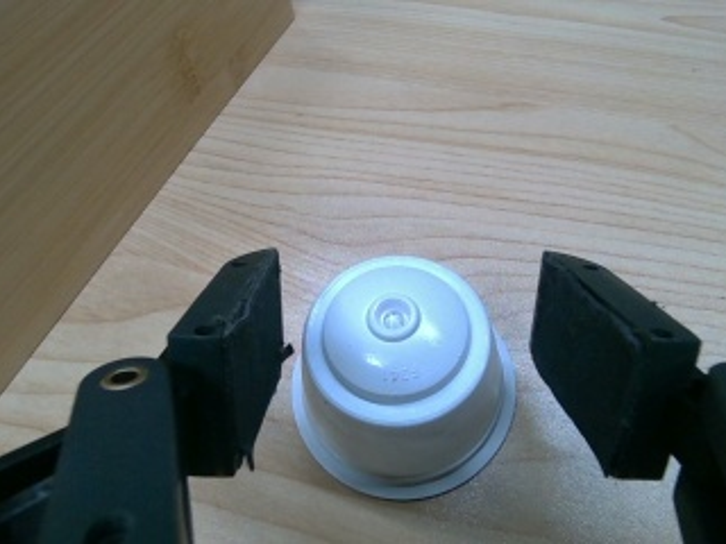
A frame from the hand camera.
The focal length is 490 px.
camera depth of the white capsule - 9 cm.
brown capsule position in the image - Brown capsule not visible.
